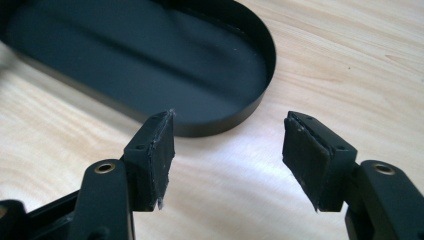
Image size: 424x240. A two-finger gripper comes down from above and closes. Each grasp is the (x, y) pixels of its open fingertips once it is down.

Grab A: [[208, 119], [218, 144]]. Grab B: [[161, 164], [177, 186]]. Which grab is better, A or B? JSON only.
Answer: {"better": "A", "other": "misses"}

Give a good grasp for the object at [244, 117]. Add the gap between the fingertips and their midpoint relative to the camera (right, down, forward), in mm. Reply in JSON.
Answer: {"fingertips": [[217, 116], [229, 141]], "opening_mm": 25, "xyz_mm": [10, 8, 183]}

